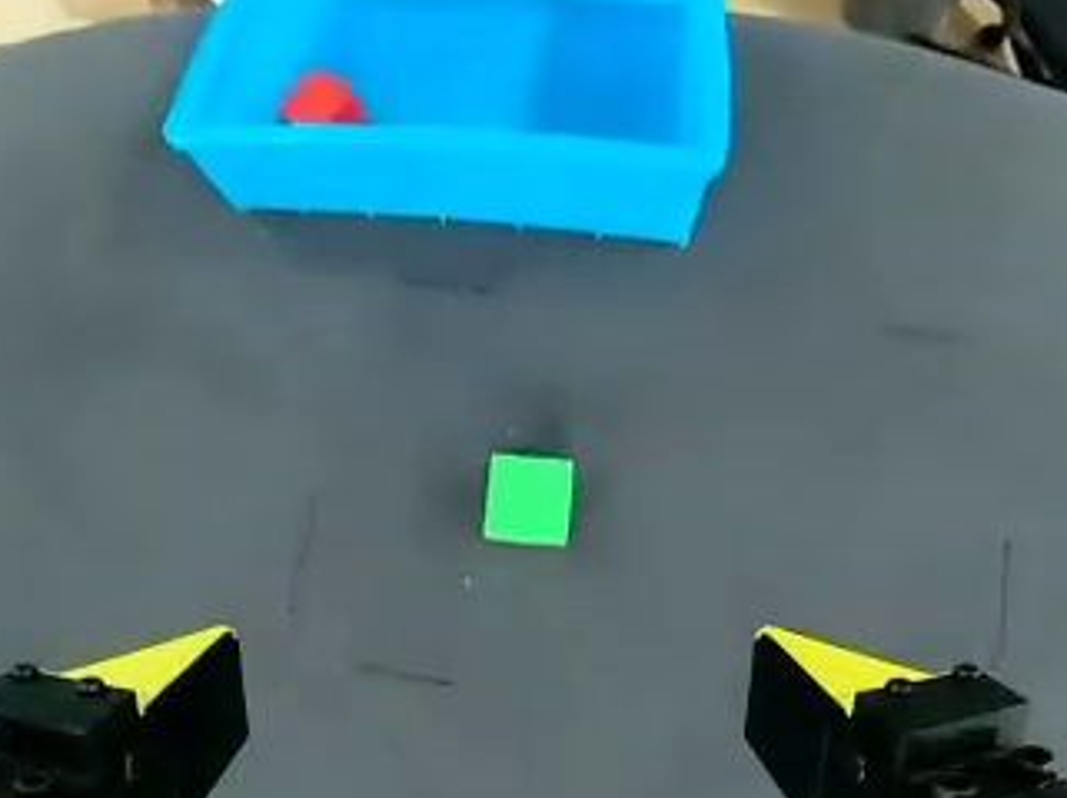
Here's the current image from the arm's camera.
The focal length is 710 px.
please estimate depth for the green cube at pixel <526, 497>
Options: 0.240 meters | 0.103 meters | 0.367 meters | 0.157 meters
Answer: 0.240 meters
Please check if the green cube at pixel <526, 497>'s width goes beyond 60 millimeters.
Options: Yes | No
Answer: No
